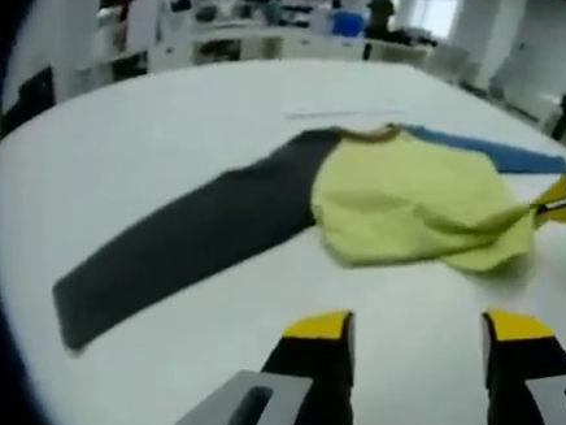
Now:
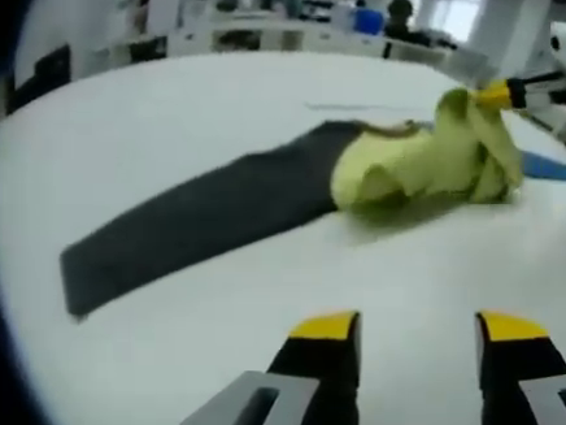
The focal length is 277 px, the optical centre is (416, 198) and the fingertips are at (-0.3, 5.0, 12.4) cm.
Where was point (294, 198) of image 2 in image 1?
[277, 212]
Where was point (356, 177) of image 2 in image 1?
[338, 186]
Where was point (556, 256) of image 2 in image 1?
[548, 253]
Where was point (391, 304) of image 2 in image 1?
[383, 313]
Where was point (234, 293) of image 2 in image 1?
[222, 313]
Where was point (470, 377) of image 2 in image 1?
[473, 379]
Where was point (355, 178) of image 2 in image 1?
[336, 188]
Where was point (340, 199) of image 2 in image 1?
[323, 210]
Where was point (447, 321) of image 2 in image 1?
[445, 325]
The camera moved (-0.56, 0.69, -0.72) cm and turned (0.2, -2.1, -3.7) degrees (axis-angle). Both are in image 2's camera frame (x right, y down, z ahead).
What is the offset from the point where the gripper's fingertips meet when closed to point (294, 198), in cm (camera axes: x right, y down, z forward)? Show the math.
In image 1: (277, 212)
Lens distortion: too large to triangulate
Depth ≈ 26.1 cm
Right of the camera ≈ -12.3 cm
Down from the camera ≈ 0.0 cm
Offset = (right, down, depth) - fingertips = (-12.3, 0.0, 26.1) - (-0.3, 5.0, 12.4) = (-12.0, -5.0, 13.7) cm
If I closed now, would that point be between the fingertips? no
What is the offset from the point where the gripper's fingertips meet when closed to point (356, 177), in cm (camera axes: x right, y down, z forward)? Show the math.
In image 1: (338, 186)
Lens distortion: small
Corrected for the turn = (338, 186) rotated by (-0.2, 2.1, 3.7) degrees = (350, 182)
Parallax in x = 350 - 356 = -6 px, too small to triangulate
Depth ≈ 31.3 cm
Right of the camera = (x - centre x) * depth / focal length = (356 - 416) * 31.3 / 277 = -6.8 cm
Down from the camera = (y - centre y) * depth / focal length = (177 - 198) * 31.3 / 277 = -2.4 cm
Offset = (right, down, depth) - fingertips = (-6.8, -2.4, 31.3) - (-0.3, 5.0, 12.4) = (-6.5, -7.4, 18.9) cm
If I closed now, would that point be between the fingertips? no
